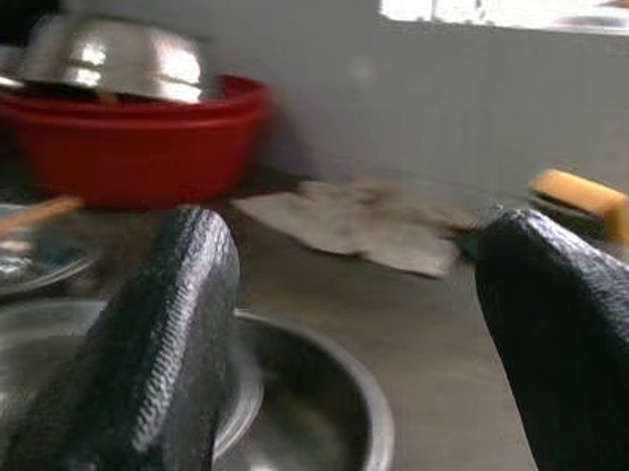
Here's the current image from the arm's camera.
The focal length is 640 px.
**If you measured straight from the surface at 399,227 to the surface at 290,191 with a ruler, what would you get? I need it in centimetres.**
16.5 cm.

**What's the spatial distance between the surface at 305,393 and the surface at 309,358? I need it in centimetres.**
1.6 cm.

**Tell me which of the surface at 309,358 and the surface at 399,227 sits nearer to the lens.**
The surface at 309,358.

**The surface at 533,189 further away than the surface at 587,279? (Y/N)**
Y.

